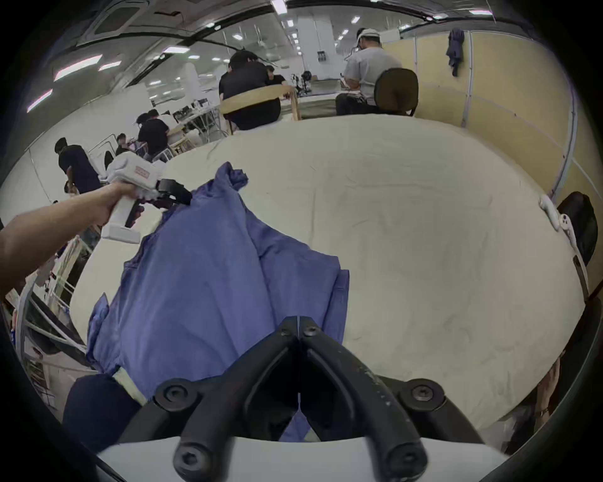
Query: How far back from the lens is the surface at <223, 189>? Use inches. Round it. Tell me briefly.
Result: Its depth is about 14 inches.
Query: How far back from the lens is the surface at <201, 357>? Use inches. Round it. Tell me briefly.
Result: Its depth is about 6 inches.
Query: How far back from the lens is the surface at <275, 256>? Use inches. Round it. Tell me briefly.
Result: Its depth is about 10 inches.
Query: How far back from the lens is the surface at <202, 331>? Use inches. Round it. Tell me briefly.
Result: Its depth is about 7 inches.
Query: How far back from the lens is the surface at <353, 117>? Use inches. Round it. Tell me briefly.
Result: Its depth is about 29 inches.
